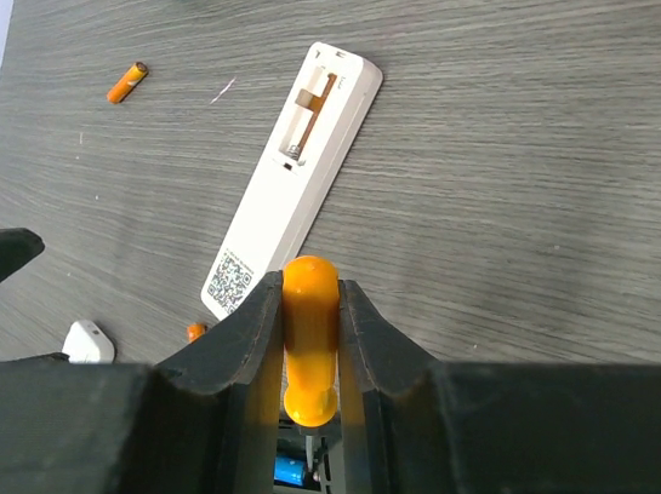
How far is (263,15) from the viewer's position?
0.912 feet

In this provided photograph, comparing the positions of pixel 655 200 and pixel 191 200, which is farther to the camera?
pixel 191 200

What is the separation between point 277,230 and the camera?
0.229m

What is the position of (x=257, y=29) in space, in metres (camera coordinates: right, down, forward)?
(-0.044, -0.131, 0.280)

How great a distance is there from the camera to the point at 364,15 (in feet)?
0.767

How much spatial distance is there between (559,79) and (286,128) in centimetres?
12.0

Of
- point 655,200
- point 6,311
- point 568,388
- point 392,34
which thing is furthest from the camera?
point 6,311

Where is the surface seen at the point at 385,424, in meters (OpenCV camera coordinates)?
(0.005, 0.018, 0.048)

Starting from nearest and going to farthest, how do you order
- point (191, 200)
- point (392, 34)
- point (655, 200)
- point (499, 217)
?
point (655, 200) < point (499, 217) < point (392, 34) < point (191, 200)

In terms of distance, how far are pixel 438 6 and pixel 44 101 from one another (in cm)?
41.9

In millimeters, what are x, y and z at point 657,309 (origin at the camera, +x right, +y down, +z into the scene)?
(106, 20, 155)

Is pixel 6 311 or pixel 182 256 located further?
pixel 6 311

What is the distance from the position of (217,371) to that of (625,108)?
0.164m

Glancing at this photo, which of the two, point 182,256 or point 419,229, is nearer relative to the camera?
point 419,229

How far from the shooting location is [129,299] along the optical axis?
0.336m

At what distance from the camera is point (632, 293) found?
0.523 ft

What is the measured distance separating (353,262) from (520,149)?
88mm

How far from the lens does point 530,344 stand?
0.177 meters

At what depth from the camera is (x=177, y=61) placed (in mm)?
327

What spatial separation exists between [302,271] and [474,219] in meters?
0.098

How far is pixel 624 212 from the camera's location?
16.3cm

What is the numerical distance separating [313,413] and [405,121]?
132 millimetres

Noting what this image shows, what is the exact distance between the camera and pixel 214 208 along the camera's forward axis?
28.9cm
